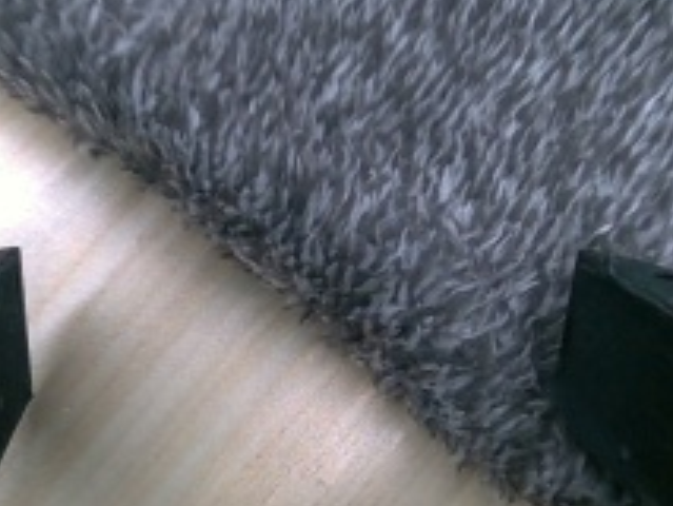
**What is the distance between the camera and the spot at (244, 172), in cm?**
9.4

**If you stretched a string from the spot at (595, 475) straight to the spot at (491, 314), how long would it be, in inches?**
0.9

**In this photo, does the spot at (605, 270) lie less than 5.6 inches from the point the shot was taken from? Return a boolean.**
True

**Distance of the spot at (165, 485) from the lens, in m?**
0.101

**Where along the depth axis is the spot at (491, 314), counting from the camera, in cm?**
10.0

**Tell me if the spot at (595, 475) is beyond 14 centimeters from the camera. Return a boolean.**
False

